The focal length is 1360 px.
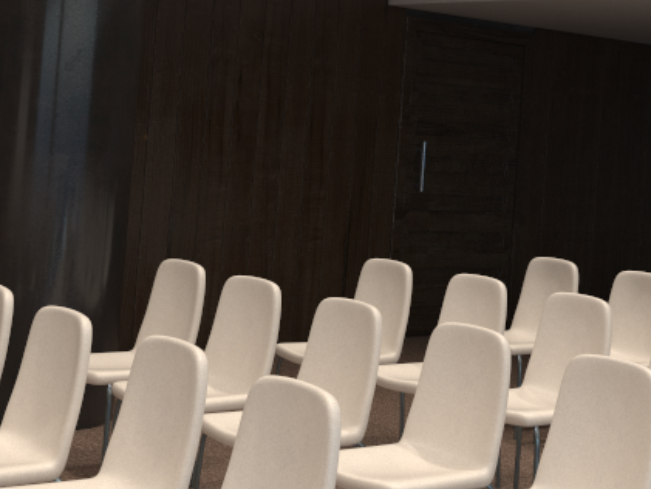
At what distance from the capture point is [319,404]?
10.8 feet

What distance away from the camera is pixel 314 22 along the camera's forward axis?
9441 mm

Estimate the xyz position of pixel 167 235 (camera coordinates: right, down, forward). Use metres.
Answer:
(-1.03, -0.06, 8.89)

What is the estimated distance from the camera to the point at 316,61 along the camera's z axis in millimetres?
9482

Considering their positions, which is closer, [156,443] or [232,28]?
[156,443]

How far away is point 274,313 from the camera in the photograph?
540 cm

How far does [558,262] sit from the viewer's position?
295 inches

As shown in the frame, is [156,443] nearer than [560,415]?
Yes

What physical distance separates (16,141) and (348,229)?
3802 mm

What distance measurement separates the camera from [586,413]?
165 inches

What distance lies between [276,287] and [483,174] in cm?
549

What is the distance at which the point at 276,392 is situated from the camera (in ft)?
11.3

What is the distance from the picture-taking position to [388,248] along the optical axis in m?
10.1

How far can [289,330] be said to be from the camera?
9604 mm

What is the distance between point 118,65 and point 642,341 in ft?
9.83

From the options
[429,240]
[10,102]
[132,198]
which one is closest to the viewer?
[10,102]

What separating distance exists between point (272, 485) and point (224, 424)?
1.43 meters

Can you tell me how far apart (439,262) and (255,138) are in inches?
79.4

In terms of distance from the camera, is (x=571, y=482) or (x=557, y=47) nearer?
(x=571, y=482)

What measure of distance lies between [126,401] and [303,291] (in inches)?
222

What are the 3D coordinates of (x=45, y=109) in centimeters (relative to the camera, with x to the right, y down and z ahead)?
(-132, -64, 640)

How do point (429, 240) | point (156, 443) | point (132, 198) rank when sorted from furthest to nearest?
point (429, 240), point (132, 198), point (156, 443)

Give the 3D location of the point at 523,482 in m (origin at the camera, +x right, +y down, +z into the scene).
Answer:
(0.89, 1.06, 6.26)
